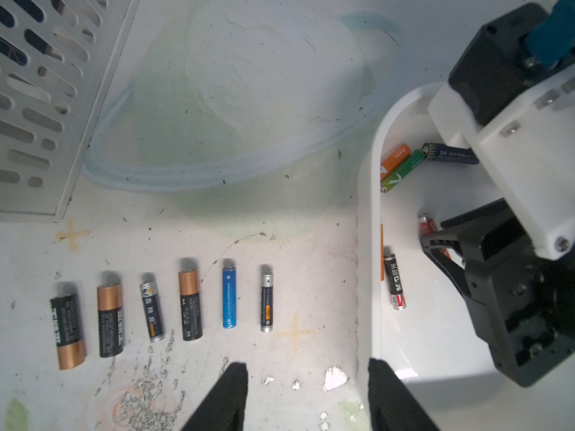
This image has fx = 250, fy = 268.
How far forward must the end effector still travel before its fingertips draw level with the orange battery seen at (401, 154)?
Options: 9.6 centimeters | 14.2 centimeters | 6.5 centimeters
14.2 centimeters
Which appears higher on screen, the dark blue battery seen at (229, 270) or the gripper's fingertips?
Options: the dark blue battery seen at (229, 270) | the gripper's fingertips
the dark blue battery seen at (229, 270)
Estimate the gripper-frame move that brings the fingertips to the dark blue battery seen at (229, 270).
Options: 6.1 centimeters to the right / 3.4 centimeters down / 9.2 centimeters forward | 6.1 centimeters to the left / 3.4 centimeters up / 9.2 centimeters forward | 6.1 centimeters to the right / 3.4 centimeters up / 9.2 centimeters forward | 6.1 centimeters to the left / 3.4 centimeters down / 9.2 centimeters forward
6.1 centimeters to the left / 3.4 centimeters down / 9.2 centimeters forward
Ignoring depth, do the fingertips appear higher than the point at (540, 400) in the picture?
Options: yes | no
yes
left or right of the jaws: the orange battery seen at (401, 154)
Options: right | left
right
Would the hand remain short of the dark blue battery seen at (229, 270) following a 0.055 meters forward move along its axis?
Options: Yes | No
Yes
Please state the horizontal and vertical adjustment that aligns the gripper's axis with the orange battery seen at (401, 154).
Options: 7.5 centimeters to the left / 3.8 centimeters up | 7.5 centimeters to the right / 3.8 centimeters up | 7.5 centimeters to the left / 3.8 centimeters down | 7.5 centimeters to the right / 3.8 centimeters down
7.5 centimeters to the right / 3.8 centimeters up
